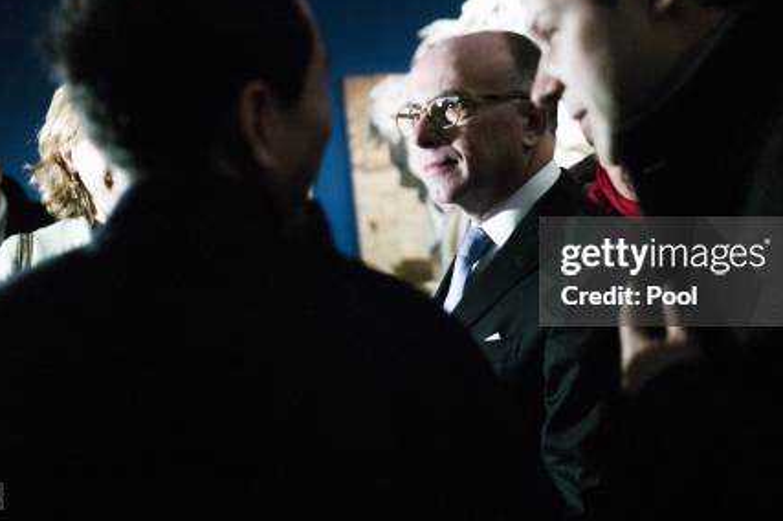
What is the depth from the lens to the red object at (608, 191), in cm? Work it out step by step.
Edges: (595, 171), (639, 216)
Real span across the view ≈ 12.3 cm
Span in pixels = √((639 − 595)² + (216 − 171)²) = 63 px
Focal length ≈ 1280 px
Depth = focal length × real span / span in pixels = 1280 × 12.3 / 63 = 249.9 cm
